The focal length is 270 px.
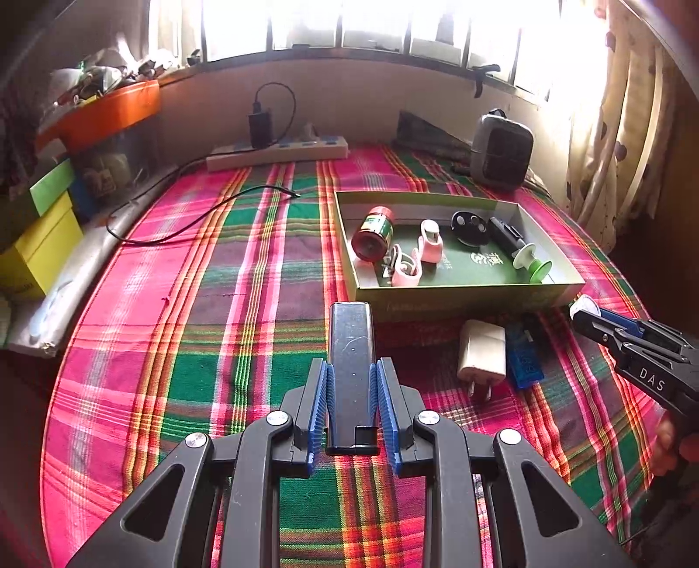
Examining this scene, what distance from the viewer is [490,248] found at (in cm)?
26.9

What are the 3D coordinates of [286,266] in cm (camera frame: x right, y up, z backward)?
(-5.5, 2.7, -23.3)

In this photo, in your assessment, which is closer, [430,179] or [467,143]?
[430,179]

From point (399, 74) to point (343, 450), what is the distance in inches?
24.17

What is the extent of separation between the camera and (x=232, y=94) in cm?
39.1

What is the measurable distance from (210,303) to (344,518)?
0.185m

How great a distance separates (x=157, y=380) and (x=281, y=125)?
0.516 m

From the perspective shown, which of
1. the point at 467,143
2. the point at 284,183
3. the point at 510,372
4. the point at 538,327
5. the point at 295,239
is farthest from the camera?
the point at 467,143

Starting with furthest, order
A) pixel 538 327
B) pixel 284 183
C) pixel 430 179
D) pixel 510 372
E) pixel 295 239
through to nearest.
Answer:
pixel 430 179 → pixel 284 183 → pixel 295 239 → pixel 538 327 → pixel 510 372

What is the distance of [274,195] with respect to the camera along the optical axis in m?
0.327

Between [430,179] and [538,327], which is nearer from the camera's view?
[538,327]

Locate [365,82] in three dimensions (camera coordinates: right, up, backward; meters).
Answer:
(0.034, 0.434, -0.418)

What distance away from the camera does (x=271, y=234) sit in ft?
0.860

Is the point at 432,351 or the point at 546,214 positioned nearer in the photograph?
the point at 432,351

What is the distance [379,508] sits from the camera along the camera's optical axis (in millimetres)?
112

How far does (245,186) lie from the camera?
1.146 ft

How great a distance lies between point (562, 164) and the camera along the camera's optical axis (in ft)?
1.743

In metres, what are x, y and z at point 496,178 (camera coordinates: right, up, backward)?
(0.260, 0.209, -0.389)

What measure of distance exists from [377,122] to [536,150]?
45.4 centimetres

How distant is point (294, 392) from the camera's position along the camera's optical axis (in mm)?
94

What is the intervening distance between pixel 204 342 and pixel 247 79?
51.7cm

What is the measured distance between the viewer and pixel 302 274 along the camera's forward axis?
22.8 centimetres

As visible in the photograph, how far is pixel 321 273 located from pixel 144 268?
0.196 m
